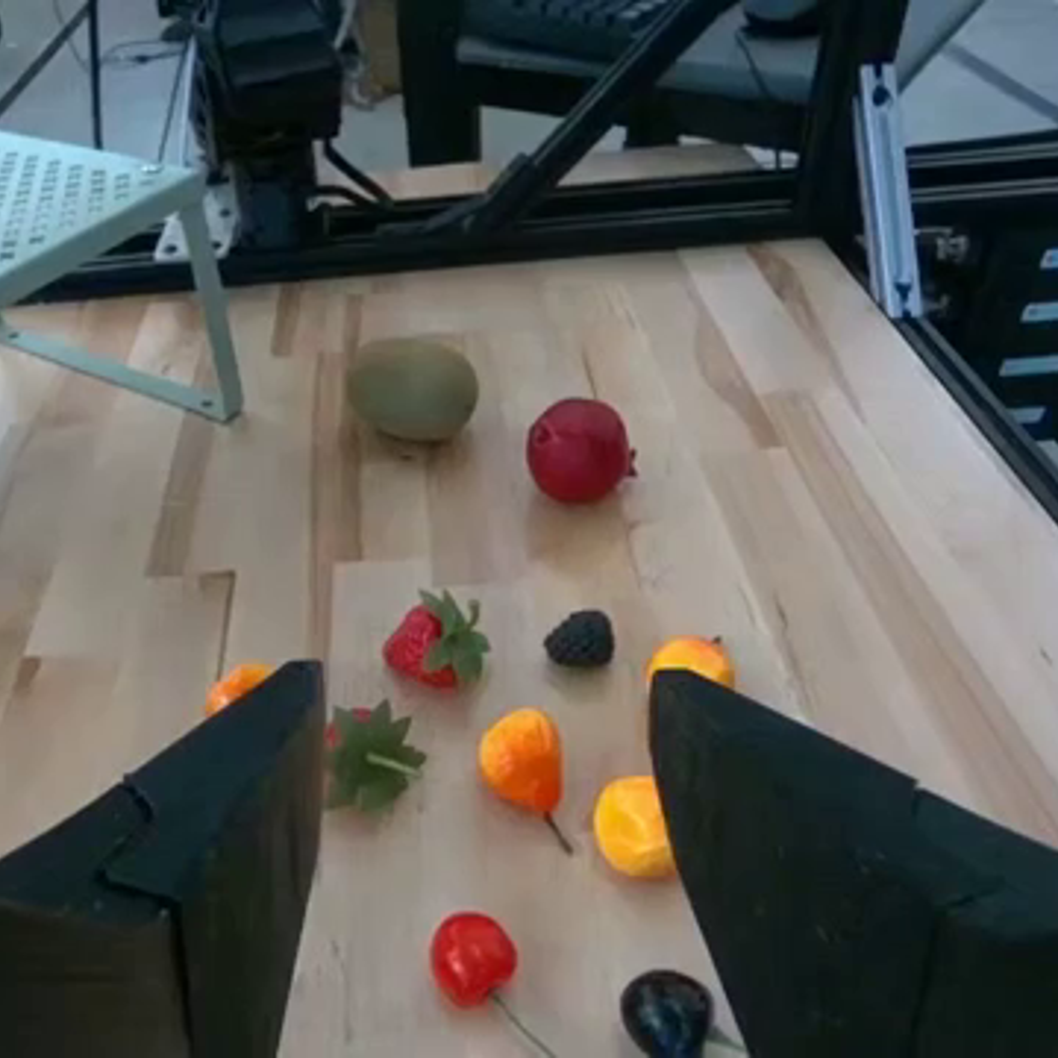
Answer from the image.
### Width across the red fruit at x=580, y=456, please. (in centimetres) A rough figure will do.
5 cm

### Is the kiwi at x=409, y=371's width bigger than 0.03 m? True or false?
true

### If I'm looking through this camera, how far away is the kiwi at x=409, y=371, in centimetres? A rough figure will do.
47 cm

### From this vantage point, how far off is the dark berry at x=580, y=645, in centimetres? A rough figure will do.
36 cm

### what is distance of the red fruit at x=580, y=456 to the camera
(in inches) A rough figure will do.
17 in

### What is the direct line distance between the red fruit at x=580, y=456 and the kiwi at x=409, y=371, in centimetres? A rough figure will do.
10 cm

